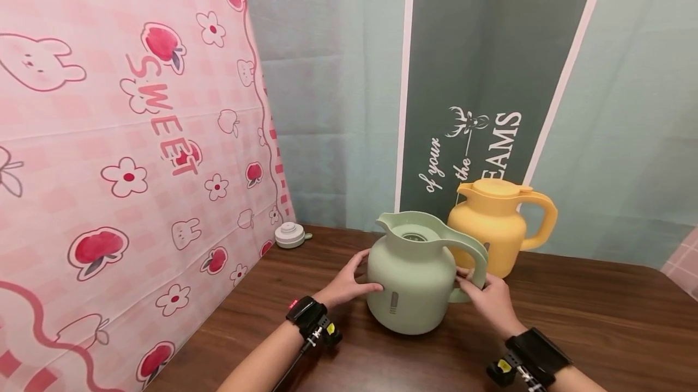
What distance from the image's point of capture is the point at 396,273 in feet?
1.371

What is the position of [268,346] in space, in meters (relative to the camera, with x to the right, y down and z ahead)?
(-0.114, 0.254, 0.384)

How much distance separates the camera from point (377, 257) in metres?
0.446

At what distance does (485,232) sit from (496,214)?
4.6cm

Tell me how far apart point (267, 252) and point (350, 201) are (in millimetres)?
301

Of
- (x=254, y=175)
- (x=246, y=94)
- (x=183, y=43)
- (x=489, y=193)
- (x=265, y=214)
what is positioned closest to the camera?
(x=183, y=43)

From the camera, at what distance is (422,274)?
1.333ft

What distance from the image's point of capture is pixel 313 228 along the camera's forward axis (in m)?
0.832

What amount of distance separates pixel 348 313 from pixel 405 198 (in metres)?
0.378

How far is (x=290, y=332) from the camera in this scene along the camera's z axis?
39.7 cm

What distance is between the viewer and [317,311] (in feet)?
1.391

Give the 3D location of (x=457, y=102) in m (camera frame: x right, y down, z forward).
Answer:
(0.258, -0.236, 0.568)

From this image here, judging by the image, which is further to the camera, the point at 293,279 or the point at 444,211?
the point at 444,211

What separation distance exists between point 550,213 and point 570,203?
15.4cm

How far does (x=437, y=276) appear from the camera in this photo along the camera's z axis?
0.405m

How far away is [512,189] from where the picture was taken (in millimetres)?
523

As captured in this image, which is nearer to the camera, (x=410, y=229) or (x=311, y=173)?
(x=410, y=229)

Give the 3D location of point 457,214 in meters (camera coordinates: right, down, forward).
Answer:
(0.264, 0.046, 0.584)

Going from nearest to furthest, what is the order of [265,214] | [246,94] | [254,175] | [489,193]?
1. [489,193]
2. [246,94]
3. [254,175]
4. [265,214]

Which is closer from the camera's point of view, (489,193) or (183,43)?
(183,43)

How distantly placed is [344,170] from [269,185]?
221 mm

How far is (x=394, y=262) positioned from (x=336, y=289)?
0.394 ft

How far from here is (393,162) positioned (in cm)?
69.3
